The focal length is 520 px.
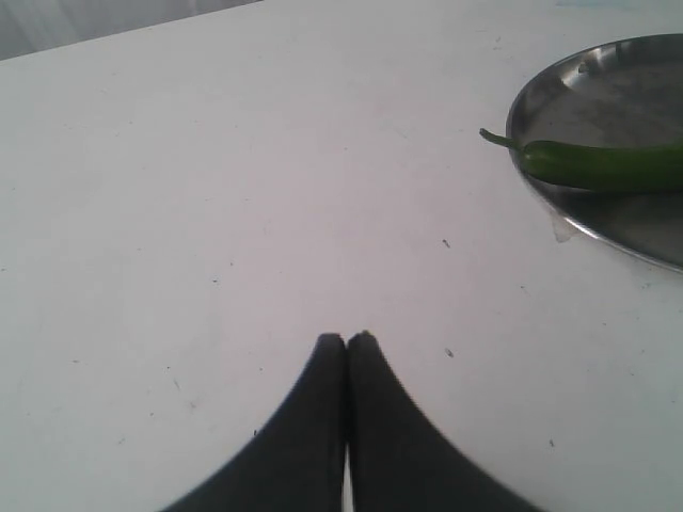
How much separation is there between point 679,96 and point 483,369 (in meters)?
0.27

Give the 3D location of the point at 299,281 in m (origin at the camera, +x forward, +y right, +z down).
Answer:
(0.304, -0.024, 0.028)

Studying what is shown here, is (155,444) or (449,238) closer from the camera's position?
(155,444)

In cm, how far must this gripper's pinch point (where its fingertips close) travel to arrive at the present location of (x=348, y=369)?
2.4

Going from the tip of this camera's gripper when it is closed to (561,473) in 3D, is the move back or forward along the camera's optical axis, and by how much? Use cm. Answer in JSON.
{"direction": "forward", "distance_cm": 9.0}

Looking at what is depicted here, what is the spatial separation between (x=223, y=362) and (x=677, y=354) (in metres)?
0.21

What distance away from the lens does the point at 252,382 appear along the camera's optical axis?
0.851 ft

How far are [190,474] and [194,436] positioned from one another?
1.7 centimetres

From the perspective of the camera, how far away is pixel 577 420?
0.22m

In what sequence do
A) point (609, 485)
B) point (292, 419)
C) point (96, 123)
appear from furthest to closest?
point (96, 123) > point (609, 485) > point (292, 419)

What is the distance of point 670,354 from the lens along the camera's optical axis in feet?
0.79

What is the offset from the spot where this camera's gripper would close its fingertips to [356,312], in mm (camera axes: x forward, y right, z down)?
(162, 7, 11)

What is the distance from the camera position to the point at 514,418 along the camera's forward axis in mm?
228

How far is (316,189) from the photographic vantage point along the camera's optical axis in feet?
1.20

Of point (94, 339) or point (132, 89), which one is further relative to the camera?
point (132, 89)

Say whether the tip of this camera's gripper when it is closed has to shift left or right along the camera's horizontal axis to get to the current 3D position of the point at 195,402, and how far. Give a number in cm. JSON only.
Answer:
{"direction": "left", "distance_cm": 7.1}

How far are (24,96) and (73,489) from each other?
1.520 feet

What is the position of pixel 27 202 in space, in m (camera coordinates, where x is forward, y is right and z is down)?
(0.404, -0.238, -0.023)

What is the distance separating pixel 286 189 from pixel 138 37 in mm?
402

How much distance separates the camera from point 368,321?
27.6 cm

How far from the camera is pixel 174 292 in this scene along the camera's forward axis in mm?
312

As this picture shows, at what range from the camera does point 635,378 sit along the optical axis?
0.23 metres

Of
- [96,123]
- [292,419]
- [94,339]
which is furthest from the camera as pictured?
[96,123]

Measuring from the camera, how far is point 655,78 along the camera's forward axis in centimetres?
39.7

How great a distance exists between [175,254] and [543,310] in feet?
0.72

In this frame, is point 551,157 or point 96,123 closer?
point 551,157

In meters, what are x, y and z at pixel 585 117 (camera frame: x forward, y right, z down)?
(0.378, 0.175, -0.082)
